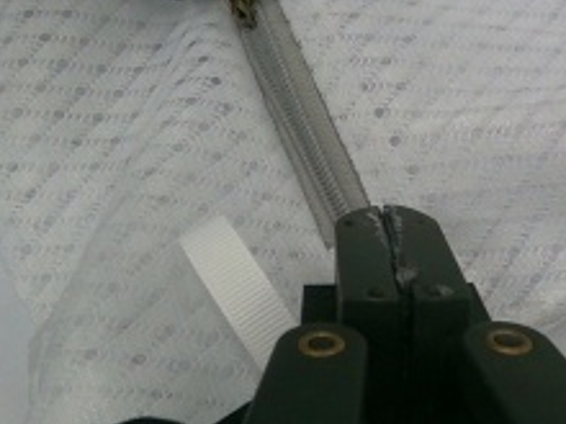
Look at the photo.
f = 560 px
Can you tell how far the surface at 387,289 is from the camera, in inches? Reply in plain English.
Looking through the camera, the surface at 387,289 is about 3.0 inches away.
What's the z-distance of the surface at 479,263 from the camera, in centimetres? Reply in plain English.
Relative to the camera, the surface at 479,263 sits at a depth of 9.7 centimetres.
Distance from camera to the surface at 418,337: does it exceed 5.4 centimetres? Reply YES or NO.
YES
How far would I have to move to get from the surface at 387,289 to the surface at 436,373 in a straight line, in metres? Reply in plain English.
The actual distance between the surface at 387,289 and the surface at 436,373 is close to 0.013 metres.
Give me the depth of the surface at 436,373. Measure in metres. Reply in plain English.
The z-distance from the camera to the surface at 436,373 is 0.073 metres.
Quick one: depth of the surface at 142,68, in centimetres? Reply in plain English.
From the lens, the surface at 142,68 is about 15.8 centimetres away.
